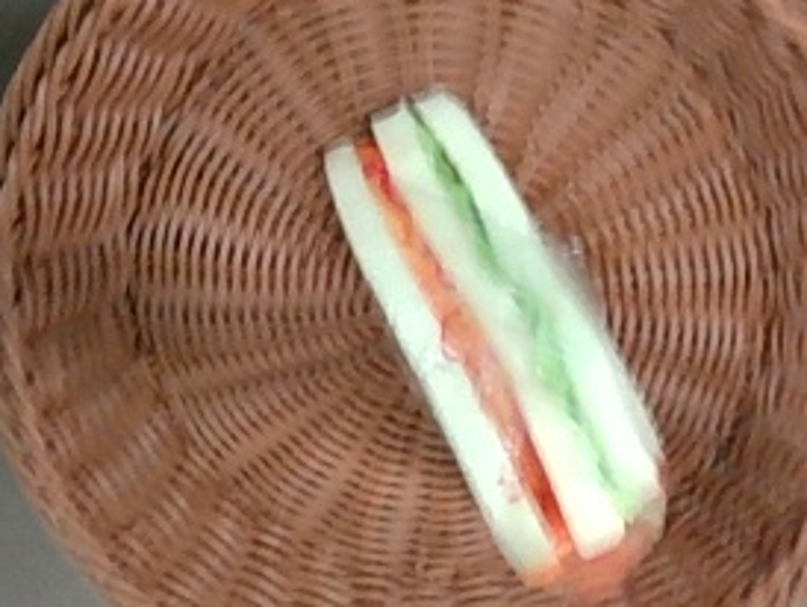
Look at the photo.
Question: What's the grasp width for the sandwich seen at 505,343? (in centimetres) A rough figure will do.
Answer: 5

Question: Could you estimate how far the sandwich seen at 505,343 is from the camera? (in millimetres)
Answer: 308

